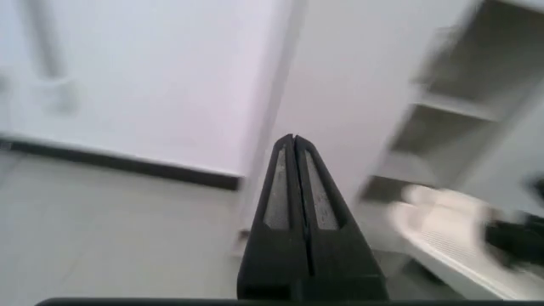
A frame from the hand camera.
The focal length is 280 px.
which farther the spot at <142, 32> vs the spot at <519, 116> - The spot at <142, 32>
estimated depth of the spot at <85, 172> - 32.3 inches
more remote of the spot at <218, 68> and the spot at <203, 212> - The spot at <203, 212>
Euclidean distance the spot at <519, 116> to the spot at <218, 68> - 24.5 inches
